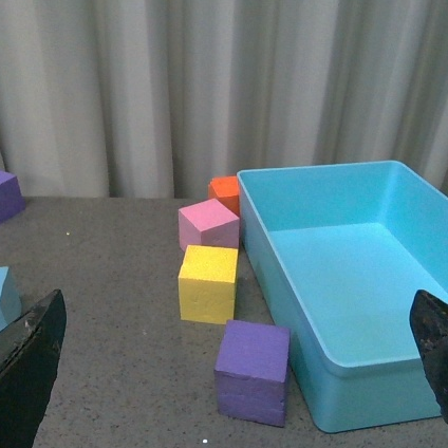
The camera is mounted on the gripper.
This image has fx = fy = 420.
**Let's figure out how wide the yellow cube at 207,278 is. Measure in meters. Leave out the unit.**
0.059

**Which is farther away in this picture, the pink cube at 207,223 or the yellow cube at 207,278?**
pink cube

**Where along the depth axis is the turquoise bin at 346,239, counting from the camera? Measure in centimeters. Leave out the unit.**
60.3

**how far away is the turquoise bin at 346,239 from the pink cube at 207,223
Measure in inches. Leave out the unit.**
8.5

